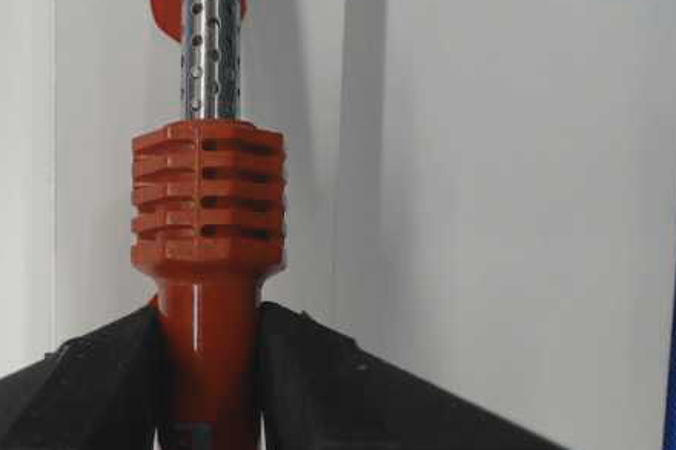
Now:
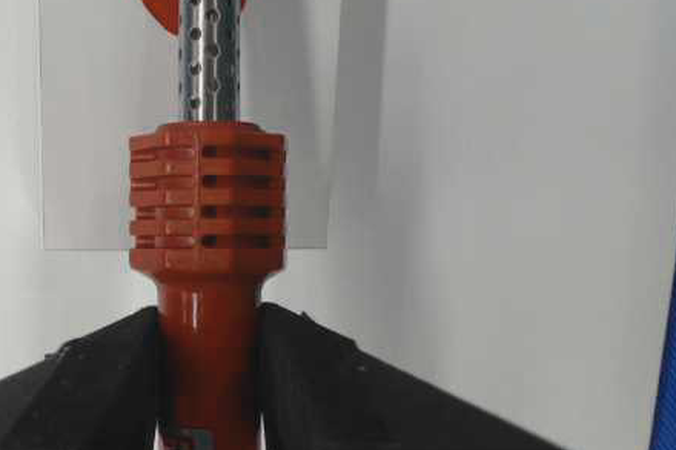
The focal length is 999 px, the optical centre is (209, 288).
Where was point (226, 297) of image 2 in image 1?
moved
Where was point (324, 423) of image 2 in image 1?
on the gripper
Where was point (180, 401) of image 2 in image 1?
moved
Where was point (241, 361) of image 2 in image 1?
moved
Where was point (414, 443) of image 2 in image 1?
on the gripper
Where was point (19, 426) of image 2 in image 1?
on the gripper
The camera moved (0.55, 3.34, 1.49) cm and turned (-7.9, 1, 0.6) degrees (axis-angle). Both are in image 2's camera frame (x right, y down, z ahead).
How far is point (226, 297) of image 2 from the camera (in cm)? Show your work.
In image 1: it moved, so can't triangulate
Depth ≈ 15.2 cm
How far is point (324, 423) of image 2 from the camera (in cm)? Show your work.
In image 1: it moves with the camera, so can't triangulate
Depth ≈ 9.5 cm
